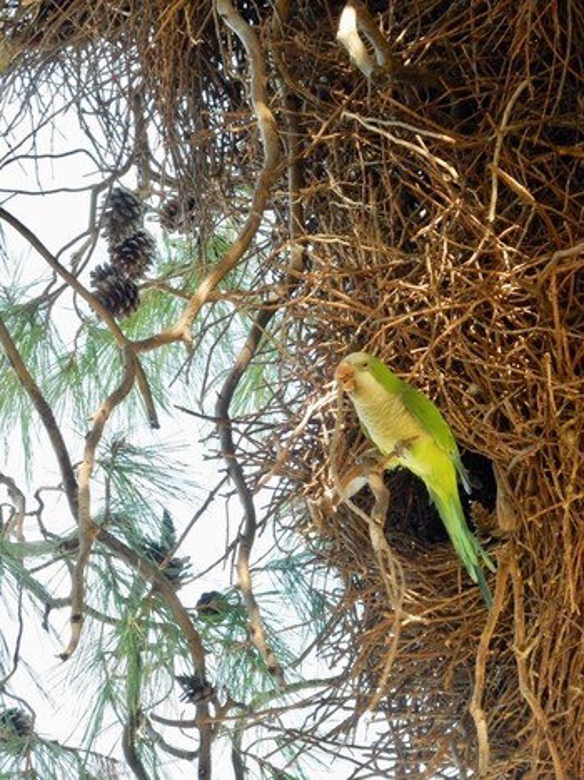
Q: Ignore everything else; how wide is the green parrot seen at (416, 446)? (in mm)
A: 67 mm
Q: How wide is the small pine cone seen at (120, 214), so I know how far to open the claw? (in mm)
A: 43 mm
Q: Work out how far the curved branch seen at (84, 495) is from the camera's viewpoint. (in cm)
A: 236.7 cm
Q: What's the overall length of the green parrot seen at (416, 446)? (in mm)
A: 283 mm
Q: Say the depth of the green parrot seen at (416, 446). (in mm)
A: 2424 mm
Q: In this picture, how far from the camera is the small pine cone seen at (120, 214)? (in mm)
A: 2800 mm
